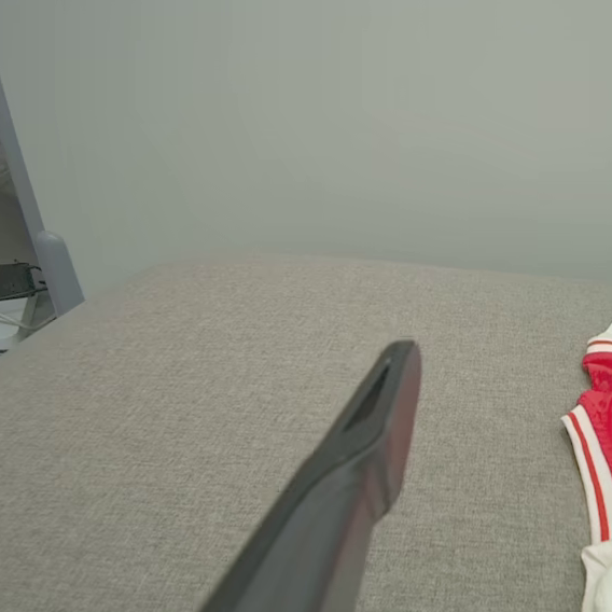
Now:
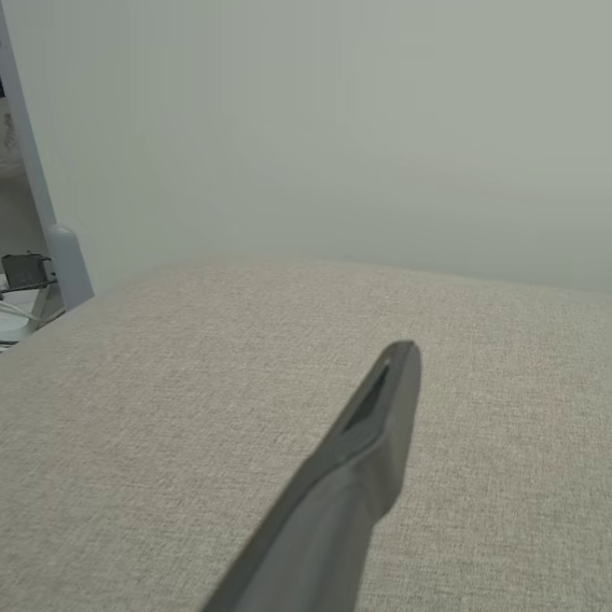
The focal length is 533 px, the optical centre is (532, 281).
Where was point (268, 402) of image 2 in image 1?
[267, 386]
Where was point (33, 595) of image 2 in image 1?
[57, 563]
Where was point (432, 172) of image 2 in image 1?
[416, 168]
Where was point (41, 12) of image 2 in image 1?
[24, 21]
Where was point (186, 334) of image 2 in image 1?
[184, 328]
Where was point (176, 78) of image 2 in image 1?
[160, 82]
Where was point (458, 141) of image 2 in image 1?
[440, 137]
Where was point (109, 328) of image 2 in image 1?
[109, 324]
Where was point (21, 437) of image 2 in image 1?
[33, 427]
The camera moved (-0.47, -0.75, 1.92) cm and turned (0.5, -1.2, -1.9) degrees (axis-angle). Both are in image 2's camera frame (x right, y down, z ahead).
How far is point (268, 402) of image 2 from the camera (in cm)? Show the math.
In image 1: (267, 386)
Lens distortion: small
Without the rotation = (267, 386) rotated by (-0.5, 1.2, 1.9) degrees = (277, 381)
Parallax in y = 381 - 402 = -21 px
Pixels from centre = 381 - 281 = 100 px
Depth = (focal length * move down - pixels from centre * move ahead) / parallax = (533 * (-0.75) - 100 * 1.92) / (-21) = (-399.75 - 192) / (-21) = -591.75 / (-21) = 28.2 cm
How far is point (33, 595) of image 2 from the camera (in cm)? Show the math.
In image 1: (57, 563)
Lens distortion: too large to triangulate
Estimated depth: about 18.0 cm
